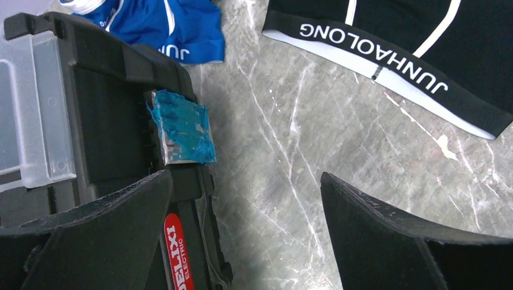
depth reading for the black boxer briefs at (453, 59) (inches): 12.2
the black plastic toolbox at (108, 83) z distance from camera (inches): 7.6
